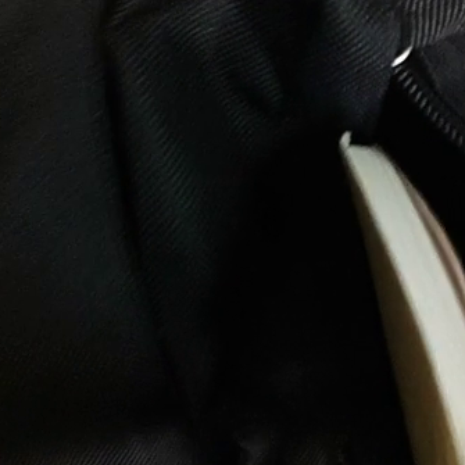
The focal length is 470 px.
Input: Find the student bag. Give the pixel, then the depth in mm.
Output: [31, 244], 73 mm
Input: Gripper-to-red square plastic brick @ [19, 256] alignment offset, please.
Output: not in frame
